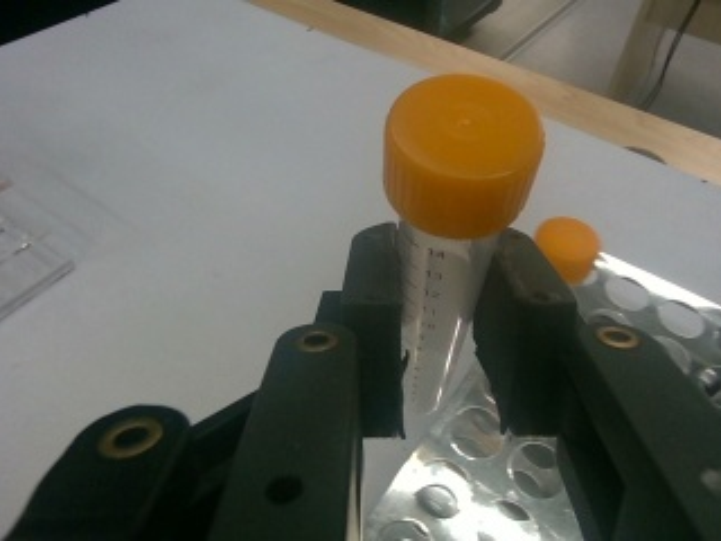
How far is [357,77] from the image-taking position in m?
0.455

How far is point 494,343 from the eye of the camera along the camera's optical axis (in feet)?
0.277

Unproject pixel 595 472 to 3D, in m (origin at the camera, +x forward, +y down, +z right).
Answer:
(0.065, 0.028, 0.032)

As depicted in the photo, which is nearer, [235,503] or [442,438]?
[235,503]

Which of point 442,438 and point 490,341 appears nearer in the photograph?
point 490,341

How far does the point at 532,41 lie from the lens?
1932mm

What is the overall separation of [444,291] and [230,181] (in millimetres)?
311

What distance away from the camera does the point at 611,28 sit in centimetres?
202.2

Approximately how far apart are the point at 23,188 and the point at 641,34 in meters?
1.562

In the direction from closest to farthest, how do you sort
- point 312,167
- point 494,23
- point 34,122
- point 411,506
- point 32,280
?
point 411,506
point 32,280
point 312,167
point 34,122
point 494,23

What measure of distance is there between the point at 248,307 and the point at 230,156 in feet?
0.474

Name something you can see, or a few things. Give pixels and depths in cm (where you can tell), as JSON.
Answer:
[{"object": "metal rack", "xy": [645, 327]}, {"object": "orange cap", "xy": [463, 140], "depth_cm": 5.5}]

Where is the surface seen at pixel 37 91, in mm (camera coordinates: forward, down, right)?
(445, -155, -277)

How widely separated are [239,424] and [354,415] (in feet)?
0.070

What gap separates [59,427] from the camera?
254mm

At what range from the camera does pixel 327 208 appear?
34.6 centimetres

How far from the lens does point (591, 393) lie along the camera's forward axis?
6.4cm

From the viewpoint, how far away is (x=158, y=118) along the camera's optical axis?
1.366 ft
